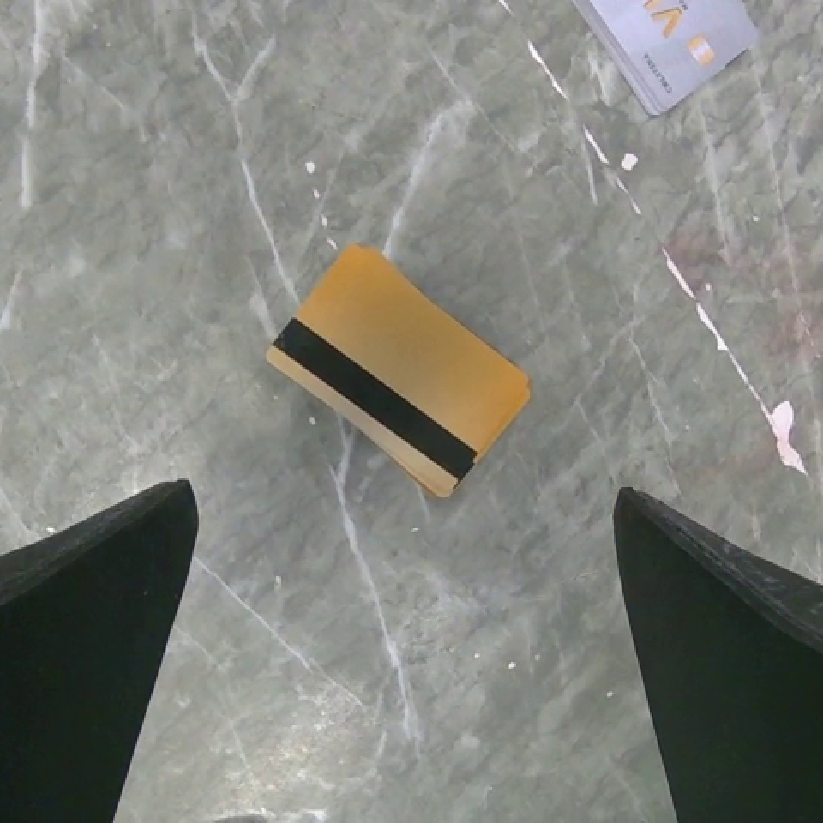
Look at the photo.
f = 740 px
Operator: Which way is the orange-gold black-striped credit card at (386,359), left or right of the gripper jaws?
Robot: Left
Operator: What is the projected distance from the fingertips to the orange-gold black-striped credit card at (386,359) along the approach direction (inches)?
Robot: About 4.4 in
